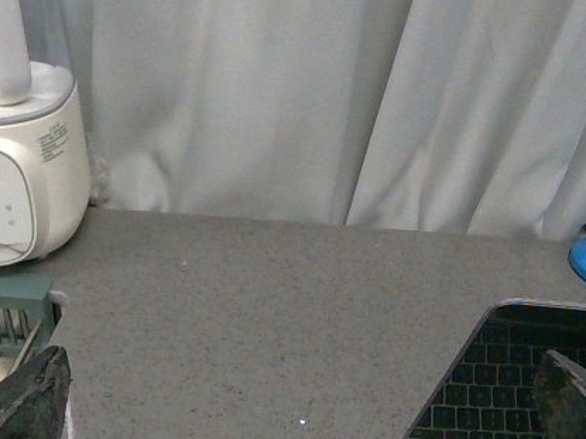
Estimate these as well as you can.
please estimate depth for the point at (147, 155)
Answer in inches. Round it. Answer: 28 in.
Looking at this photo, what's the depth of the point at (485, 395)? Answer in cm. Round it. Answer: 33 cm.
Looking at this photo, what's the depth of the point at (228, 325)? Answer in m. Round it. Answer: 0.53 m.
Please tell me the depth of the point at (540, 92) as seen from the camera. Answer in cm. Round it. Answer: 64 cm.
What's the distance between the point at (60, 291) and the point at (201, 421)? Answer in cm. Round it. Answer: 22 cm.
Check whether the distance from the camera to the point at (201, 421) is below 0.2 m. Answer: No.
